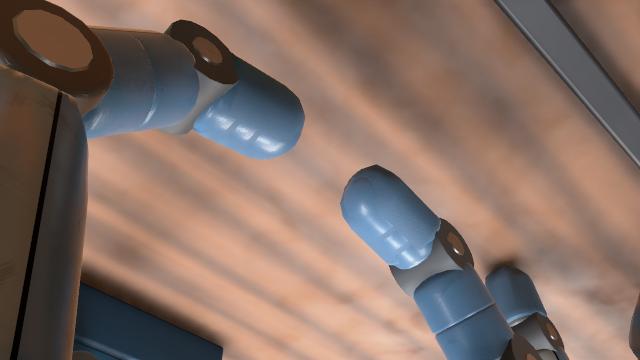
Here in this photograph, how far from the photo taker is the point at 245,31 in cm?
17.7

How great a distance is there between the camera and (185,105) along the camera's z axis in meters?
0.116

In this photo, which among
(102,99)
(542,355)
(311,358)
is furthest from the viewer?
(311,358)

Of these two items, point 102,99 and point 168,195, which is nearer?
point 102,99

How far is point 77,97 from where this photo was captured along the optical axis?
8.5cm

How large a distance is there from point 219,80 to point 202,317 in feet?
0.624

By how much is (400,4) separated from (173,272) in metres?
0.164

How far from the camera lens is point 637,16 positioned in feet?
0.575

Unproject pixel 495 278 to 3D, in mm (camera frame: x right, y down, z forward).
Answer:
(82, 46, 249)

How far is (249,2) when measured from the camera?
0.171 m

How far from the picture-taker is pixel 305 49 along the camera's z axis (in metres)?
0.181

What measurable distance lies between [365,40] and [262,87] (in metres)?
0.060

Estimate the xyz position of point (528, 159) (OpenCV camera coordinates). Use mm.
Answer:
(84, -8, 214)

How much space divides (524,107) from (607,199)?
67mm

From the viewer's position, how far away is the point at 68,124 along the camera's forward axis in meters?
0.079

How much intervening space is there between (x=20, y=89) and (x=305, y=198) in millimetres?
156

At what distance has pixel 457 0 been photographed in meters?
0.171

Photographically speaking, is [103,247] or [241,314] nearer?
[103,247]

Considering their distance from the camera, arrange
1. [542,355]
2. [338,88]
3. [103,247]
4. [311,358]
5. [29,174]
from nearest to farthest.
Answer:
[29,174] < [338,88] < [542,355] < [103,247] < [311,358]

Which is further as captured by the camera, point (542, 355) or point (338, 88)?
point (542, 355)

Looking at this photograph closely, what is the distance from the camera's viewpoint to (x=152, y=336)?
27.0 cm

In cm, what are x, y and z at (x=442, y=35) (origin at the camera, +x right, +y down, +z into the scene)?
(4.1, -4.8, 17.9)

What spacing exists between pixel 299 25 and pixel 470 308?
0.104 meters
